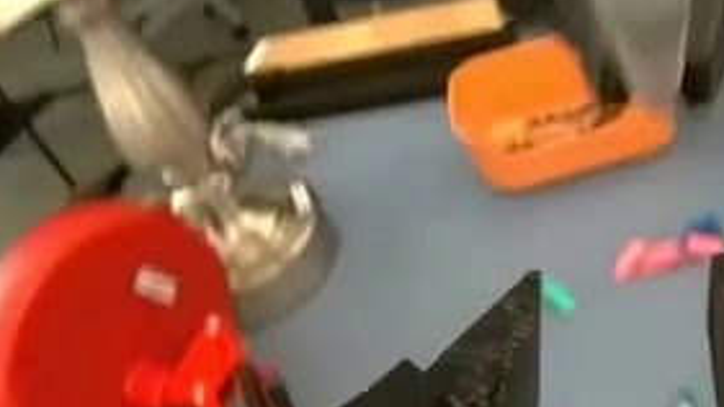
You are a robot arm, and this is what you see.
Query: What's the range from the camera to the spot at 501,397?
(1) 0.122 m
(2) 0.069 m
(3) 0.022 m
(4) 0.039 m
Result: 2
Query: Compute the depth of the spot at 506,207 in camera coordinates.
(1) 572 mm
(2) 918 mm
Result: 1
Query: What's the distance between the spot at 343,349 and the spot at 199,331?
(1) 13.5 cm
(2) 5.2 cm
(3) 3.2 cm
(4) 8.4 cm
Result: 4
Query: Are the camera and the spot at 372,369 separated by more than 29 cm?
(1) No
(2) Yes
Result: 2
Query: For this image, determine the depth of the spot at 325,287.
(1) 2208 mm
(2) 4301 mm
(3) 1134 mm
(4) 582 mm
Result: 4
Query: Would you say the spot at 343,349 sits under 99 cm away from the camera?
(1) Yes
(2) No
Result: 1
